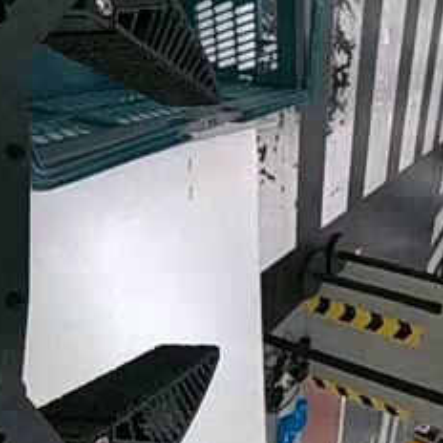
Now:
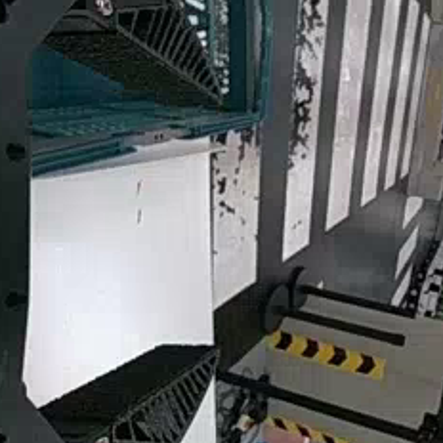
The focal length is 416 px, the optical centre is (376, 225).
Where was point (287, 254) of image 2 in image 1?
[325, 221]
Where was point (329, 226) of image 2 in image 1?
[366, 193]
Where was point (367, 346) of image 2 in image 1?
[404, 313]
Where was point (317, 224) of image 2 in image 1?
[355, 191]
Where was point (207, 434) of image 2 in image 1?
[256, 399]
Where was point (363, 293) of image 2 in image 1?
[399, 259]
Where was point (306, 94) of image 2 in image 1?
[345, 58]
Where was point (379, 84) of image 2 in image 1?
[418, 48]
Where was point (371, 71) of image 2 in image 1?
[411, 31]
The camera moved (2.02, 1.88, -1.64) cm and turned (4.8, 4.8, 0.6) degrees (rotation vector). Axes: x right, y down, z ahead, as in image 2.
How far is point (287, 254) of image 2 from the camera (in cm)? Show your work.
Same point in image 1: (325, 221)
Lens distortion: small
Without the rotation = (325, 221) rotated by (-4.8, -4.8, -0.6) degrees = (289, 257)
Shift in y = 257 - 254 = 3 px, too small to triangulate
Depth: about 276.6 cm
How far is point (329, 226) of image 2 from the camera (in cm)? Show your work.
Same point in image 1: (366, 193)
Lens distortion: small
Without the rotation = (366, 193) rotated by (-4.8, -4.8, -0.6) degrees = (331, 228)
Shift in x = 331 - 329 = 2 px, too small to triangulate
Depth: about 344.6 cm
